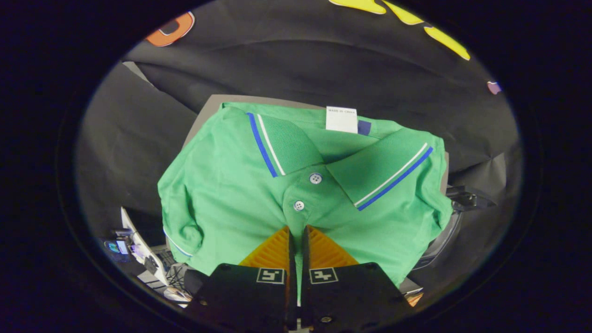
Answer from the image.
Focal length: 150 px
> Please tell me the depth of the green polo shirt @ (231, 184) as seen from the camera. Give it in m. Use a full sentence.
The distance between the lens and the green polo shirt @ (231, 184) is 0.149 m.
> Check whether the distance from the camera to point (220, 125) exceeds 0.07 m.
Yes.
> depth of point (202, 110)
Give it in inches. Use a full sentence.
The distance from the camera to point (202, 110) is 7.3 in.
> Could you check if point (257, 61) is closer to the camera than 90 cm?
Yes.
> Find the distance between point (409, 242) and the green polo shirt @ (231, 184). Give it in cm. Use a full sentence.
distance from point (409, 242) to the green polo shirt @ (231, 184) is roughly 21.3 cm
